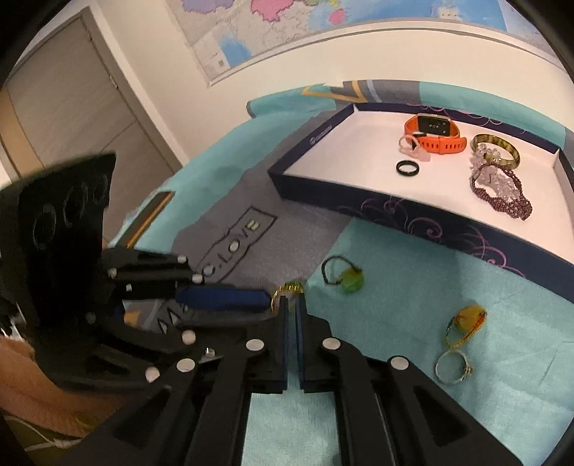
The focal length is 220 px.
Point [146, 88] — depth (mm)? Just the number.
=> 797
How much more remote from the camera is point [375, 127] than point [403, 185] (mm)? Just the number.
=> 78
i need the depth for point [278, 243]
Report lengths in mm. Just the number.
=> 175
